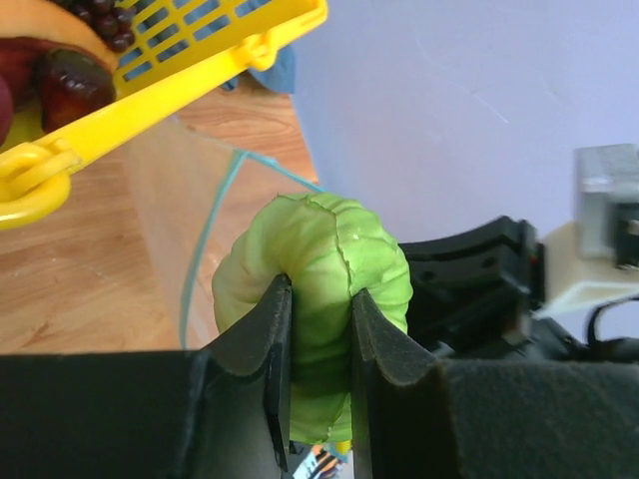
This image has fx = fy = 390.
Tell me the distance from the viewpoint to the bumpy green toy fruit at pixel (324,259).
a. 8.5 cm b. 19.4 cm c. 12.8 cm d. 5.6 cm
c. 12.8 cm
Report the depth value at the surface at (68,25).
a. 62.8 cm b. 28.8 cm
b. 28.8 cm
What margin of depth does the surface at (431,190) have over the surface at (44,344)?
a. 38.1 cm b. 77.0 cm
a. 38.1 cm
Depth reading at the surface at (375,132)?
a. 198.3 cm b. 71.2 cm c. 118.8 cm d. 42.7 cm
b. 71.2 cm
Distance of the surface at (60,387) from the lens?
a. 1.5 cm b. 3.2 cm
b. 3.2 cm
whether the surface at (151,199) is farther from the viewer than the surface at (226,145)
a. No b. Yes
a. No
